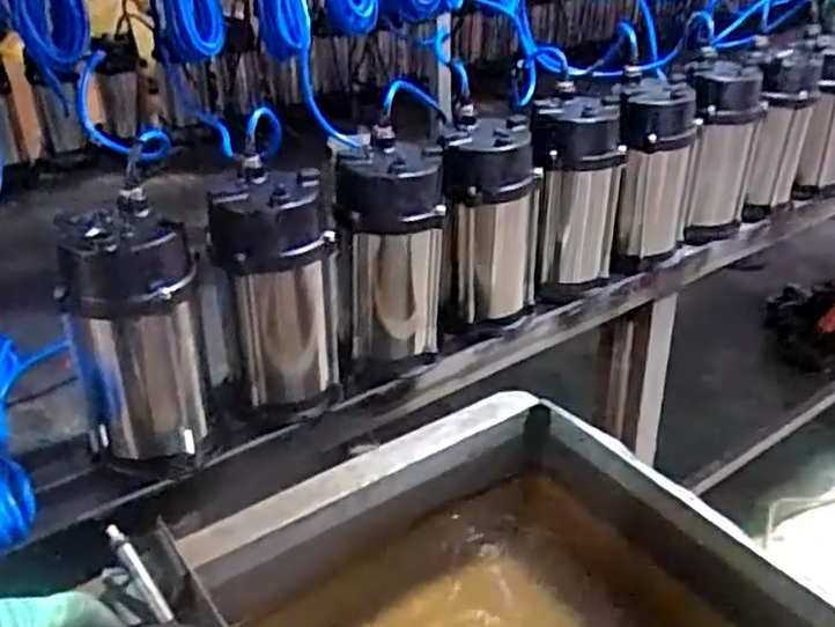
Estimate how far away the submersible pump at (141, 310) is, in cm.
80.6
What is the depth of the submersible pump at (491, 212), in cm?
102.4
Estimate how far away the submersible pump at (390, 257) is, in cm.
96.1
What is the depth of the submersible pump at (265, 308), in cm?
89.2
